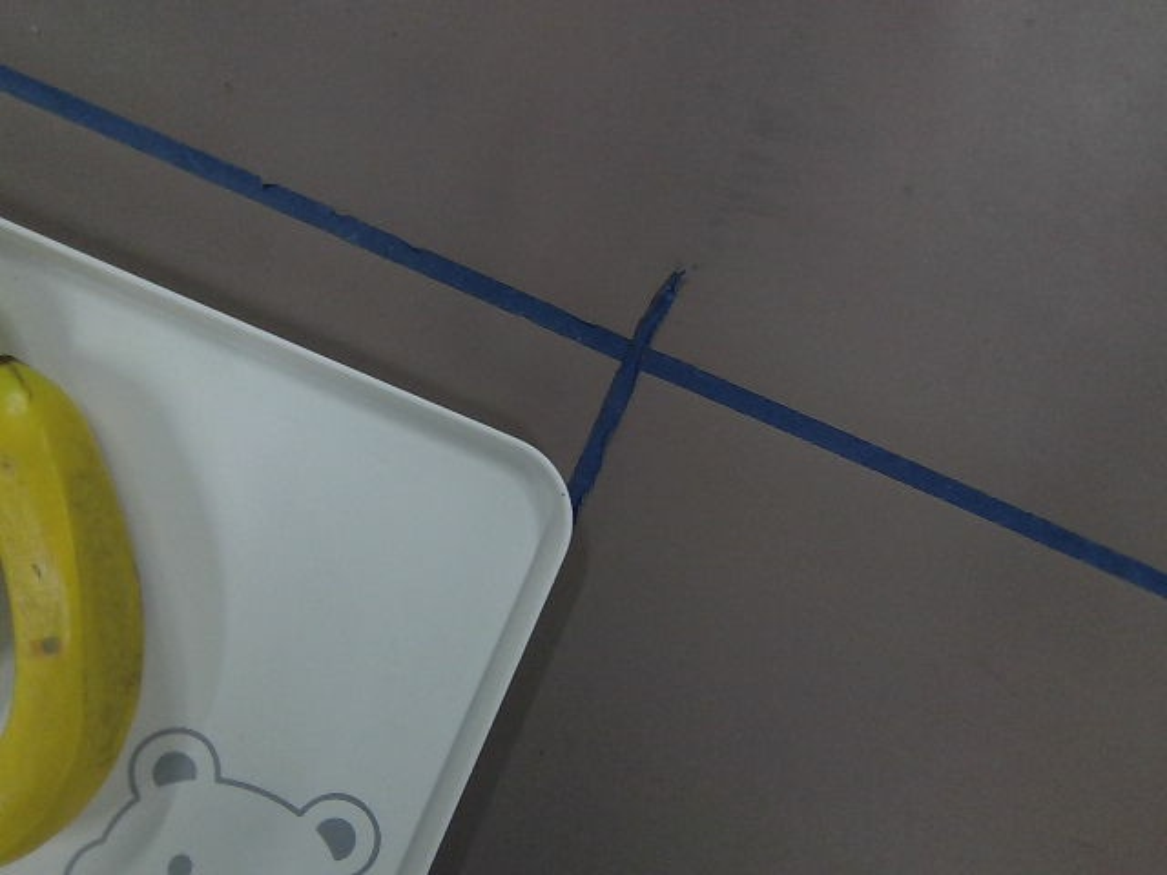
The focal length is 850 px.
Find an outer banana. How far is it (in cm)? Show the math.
Location: (66, 560)
Edges: (71, 403), (71, 819)
Apparent size = 819 - 403 = 416 px
Real size ≈ 15.3 cm
Distance from the camera = focal length * real size / apparent size = 850 * 15.3 / 416 = 31.3 cm
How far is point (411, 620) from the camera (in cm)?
33.9
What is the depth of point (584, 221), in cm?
34.9
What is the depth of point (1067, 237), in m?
0.36
